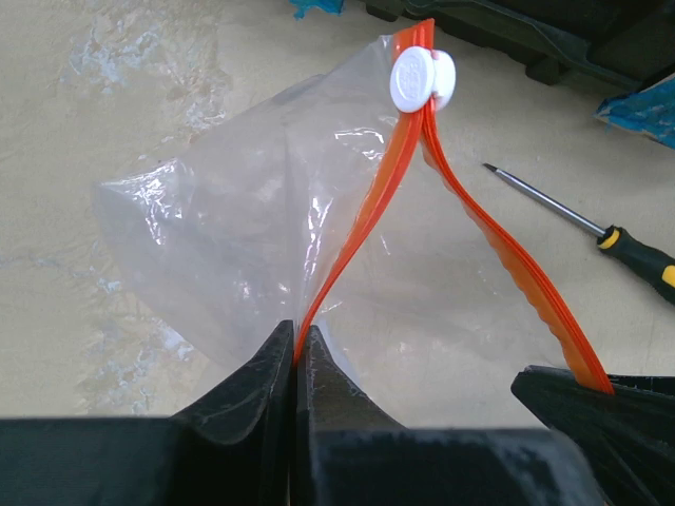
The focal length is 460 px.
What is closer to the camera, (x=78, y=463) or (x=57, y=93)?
(x=78, y=463)

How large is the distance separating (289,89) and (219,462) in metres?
0.31

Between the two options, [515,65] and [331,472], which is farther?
[515,65]

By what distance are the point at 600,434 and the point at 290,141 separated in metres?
0.25

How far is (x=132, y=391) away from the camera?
347 mm

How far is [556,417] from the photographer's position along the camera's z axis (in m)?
0.19

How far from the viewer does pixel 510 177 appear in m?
0.33

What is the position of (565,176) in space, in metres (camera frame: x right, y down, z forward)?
(0.164, -0.055, 0.330)

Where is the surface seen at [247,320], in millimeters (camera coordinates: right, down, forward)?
(-67, 51, 336)

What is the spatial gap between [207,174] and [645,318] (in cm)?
34.1

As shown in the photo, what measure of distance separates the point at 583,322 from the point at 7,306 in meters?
0.44

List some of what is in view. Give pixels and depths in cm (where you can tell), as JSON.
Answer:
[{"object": "screwdriver", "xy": [662, 276], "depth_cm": 31.5}, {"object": "zipper", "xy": [365, 222]}, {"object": "white slider", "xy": [419, 77]}, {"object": "zip-top bag", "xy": [217, 233], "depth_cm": 32.7}]

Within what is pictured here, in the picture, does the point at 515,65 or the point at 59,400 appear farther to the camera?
the point at 59,400

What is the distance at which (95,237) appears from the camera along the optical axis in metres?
0.33

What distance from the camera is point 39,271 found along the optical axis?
0.34 meters

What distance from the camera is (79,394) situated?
347mm

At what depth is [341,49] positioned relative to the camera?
32.0cm

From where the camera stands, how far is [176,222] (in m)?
0.33
